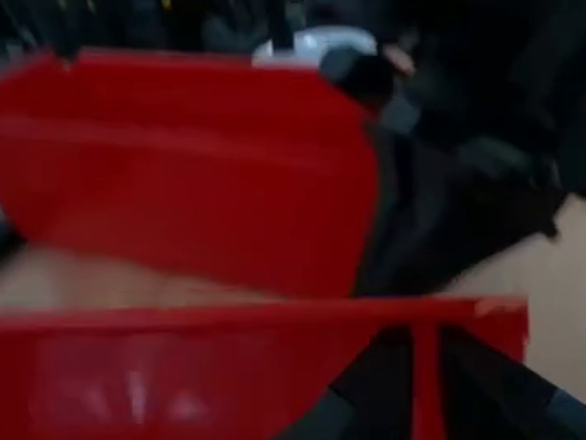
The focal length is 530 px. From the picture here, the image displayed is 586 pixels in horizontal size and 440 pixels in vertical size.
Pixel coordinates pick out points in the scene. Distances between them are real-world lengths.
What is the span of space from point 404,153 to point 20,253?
0.318 meters

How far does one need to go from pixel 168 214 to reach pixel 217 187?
0.047m

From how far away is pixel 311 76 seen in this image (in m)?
0.305

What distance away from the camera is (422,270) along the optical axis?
0.184 meters

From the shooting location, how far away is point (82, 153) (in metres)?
0.303

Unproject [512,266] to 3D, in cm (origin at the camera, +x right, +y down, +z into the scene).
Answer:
(12.7, 2.7, 29.1)

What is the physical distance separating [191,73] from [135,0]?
2384mm

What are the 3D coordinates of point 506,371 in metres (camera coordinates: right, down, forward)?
(0.032, 0.023, 0.074)

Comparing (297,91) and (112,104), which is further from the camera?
(112,104)

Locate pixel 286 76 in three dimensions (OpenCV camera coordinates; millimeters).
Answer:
(-2, -82, 313)

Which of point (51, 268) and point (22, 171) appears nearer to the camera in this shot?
point (22, 171)

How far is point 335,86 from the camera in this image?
221mm

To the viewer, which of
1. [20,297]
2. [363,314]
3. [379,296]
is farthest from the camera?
[20,297]

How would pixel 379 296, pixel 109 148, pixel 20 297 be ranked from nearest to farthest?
pixel 379 296 < pixel 109 148 < pixel 20 297

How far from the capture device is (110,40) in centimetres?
268.1

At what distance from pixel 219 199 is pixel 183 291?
80 millimetres

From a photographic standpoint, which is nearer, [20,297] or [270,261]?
[270,261]

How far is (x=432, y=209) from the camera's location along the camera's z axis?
0.170 meters

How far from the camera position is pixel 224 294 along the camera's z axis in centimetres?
32.2

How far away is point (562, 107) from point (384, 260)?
7.7 centimetres

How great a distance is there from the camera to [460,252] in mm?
178

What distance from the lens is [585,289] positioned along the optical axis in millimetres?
267

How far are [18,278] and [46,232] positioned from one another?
3.4 cm
